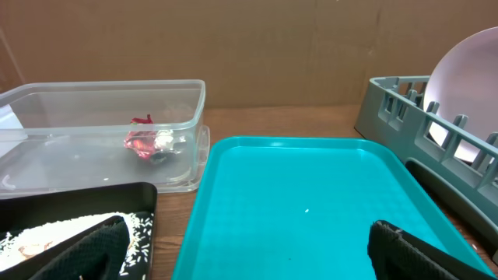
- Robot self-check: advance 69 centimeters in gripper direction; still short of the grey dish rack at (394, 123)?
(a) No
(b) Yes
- a
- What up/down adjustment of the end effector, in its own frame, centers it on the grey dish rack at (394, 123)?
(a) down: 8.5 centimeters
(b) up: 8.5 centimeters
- a
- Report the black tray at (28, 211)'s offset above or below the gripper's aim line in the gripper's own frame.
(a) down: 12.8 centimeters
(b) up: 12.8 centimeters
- a
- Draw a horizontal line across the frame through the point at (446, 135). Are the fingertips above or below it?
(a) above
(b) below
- b
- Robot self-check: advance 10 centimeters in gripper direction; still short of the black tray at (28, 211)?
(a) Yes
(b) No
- a
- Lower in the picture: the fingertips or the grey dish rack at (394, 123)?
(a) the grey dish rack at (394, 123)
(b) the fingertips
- b
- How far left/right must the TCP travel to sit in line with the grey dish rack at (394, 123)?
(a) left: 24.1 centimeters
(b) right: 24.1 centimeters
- b
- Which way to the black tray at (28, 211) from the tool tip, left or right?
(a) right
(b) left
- b
